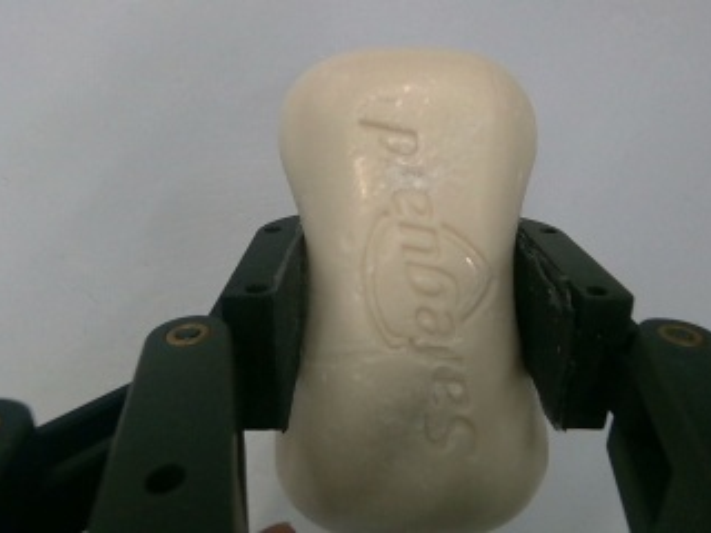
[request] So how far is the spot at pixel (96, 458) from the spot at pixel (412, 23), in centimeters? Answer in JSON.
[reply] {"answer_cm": 16.8}
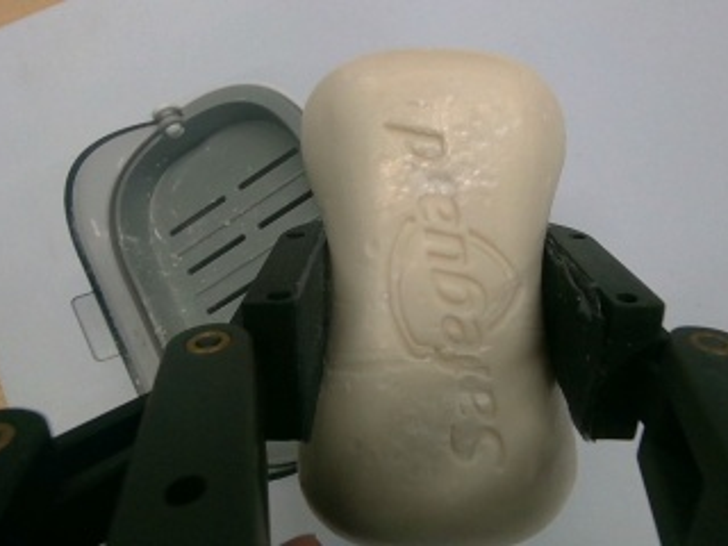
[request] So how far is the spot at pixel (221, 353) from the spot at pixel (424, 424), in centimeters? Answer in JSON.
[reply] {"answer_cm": 3.1}
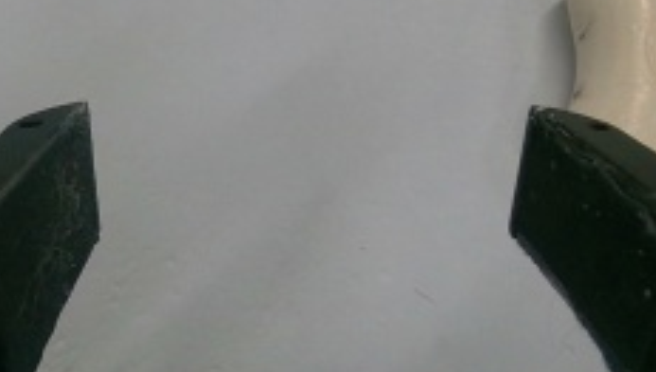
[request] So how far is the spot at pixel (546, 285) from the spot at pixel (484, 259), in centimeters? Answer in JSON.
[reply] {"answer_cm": 2.0}
